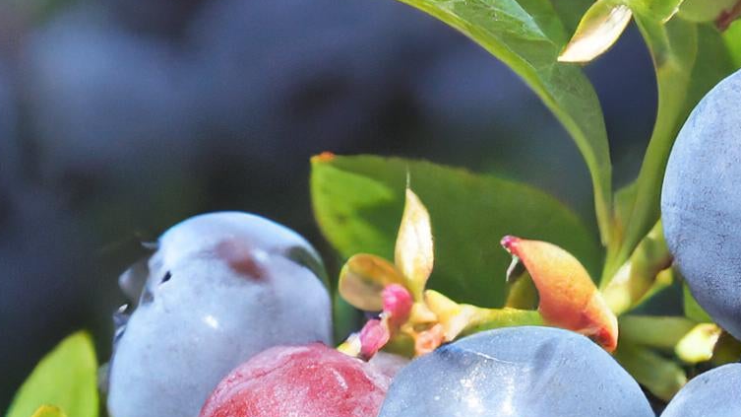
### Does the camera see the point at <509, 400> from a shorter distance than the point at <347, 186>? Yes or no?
Yes.

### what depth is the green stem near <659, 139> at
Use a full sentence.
The green stem near <659, 139> is at a depth of 0.166 m.

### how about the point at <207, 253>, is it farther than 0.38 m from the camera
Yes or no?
No.

